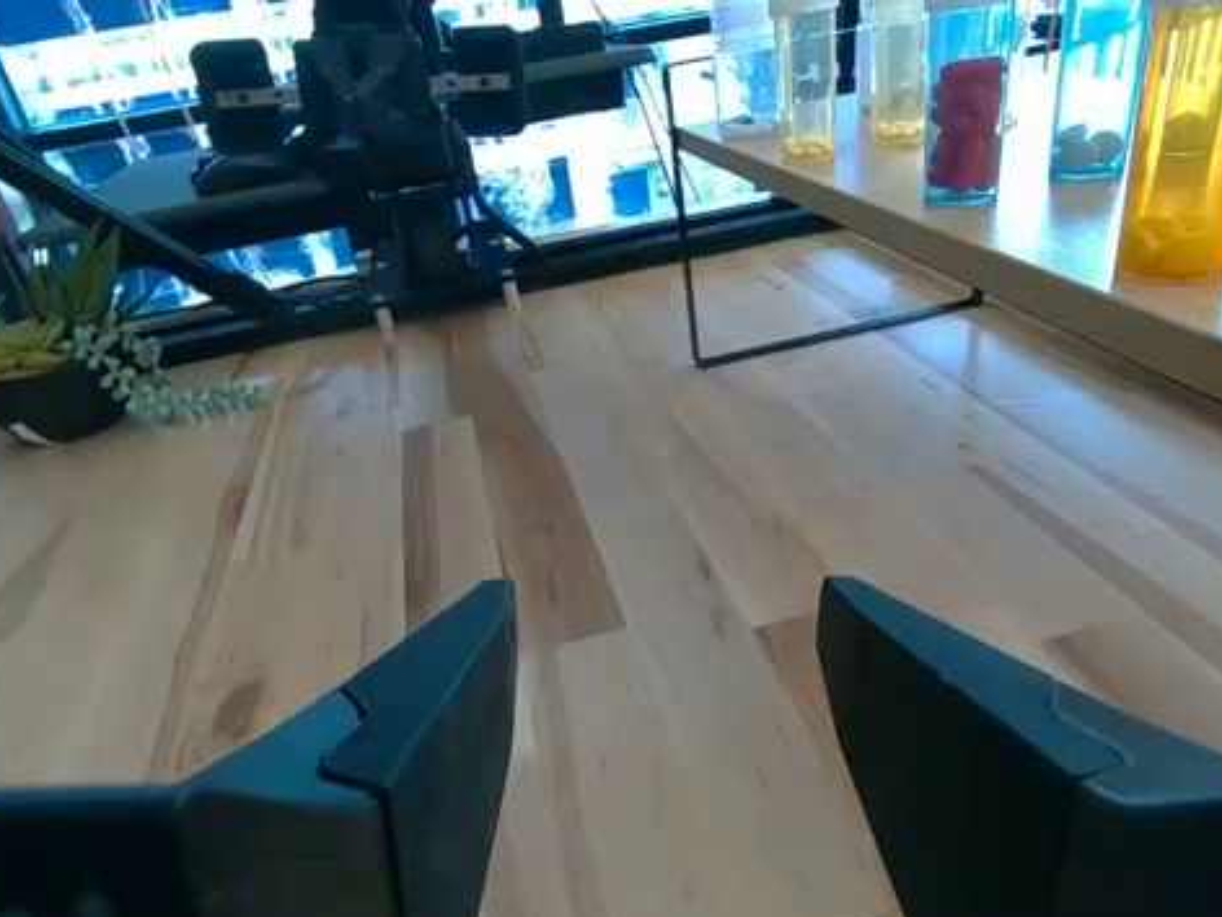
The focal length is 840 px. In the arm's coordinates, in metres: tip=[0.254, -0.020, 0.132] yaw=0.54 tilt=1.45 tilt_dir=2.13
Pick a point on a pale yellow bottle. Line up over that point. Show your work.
Pale yellow bottle: at (1215, 42)
Where the gripper would land: below the picture
Error right in the picture ≈ 0.115 m
Error up in the picture ≈ 0.093 m
Picture right, in the arm's axes = (cos(yaw), sin(yaw)) = (cos(0.54), sin(0.54)) = (0.858, 0.514)
Picture up, in the arm's axes = (-sin(yaw), cos(yaw)) = (-0.514, 0.858)
Move = error right × picture right + error up × picture up = 0.115 × (0.858, 0.514) + 0.093 × (-0.514, 0.858) = (0.051, 0.139) m
New position = tip + move = (0.254, -0.020) + (0.051, 0.139) = (0.305, 0.119) m
Length of the move = √(0.051² + 0.139²) = 0.148 m
Lined up before moving (within 0.02 m)? 0.148 ≥ 0.02, so no
